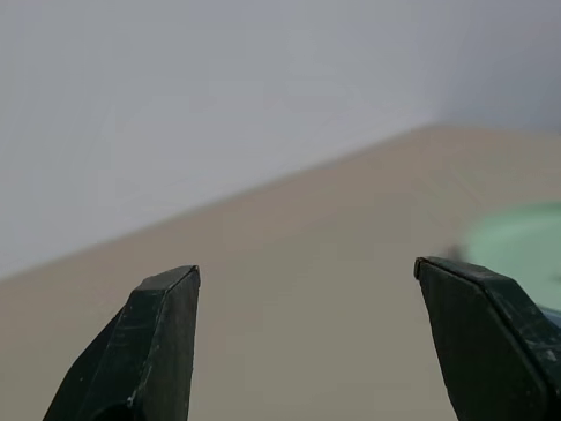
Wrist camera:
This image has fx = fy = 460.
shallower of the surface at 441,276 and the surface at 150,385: the surface at 150,385
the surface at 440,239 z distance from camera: 45.6 centimetres
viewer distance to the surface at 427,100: 88.8 centimetres
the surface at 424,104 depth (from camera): 88.6 centimetres
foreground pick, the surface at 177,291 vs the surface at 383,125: the surface at 177,291
